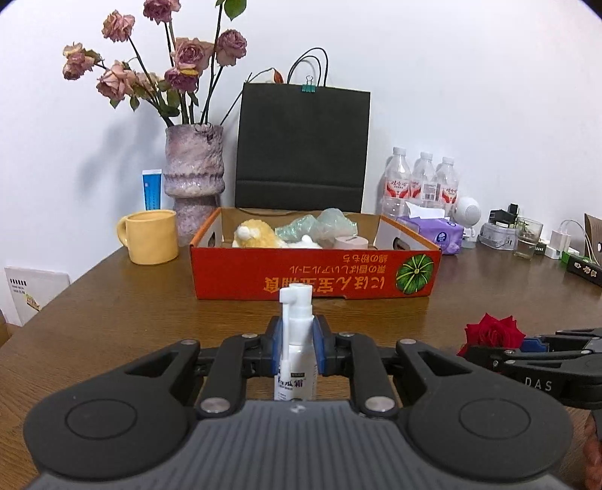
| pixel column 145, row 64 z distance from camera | 51.5 cm |
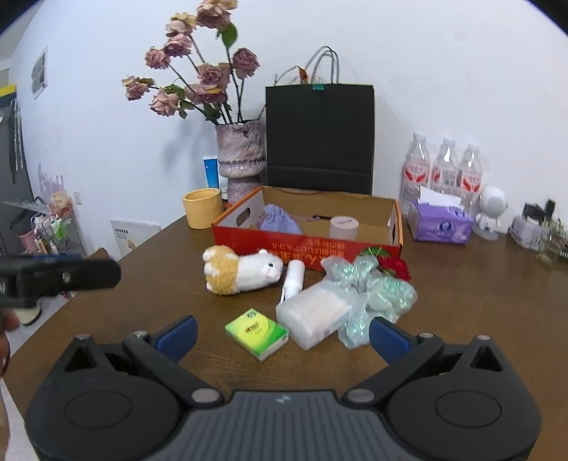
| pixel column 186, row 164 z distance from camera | 85.4 cm |
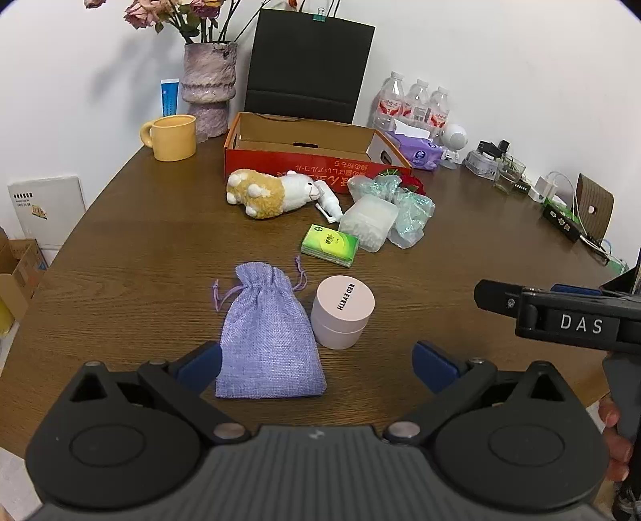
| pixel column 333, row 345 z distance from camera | 28.5 cm |
